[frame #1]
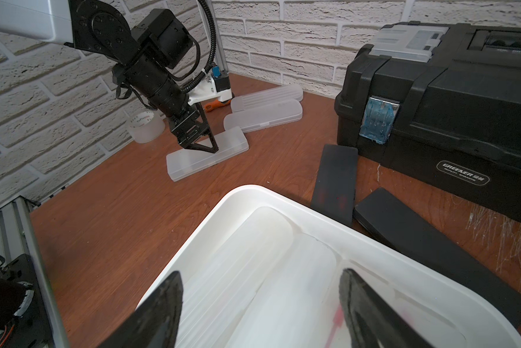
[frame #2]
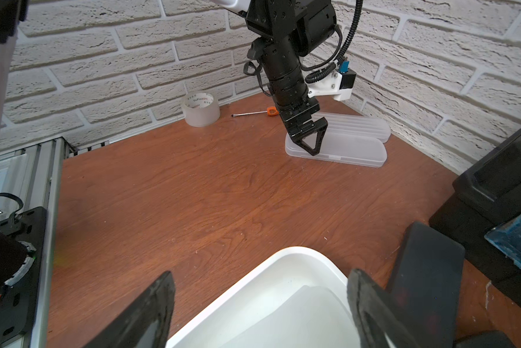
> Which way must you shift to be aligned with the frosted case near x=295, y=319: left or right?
right
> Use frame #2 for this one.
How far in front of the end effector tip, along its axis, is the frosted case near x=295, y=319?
67 mm
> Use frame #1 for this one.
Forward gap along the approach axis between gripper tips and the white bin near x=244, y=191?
215 mm
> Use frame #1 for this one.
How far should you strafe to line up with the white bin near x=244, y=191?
left by 33 mm
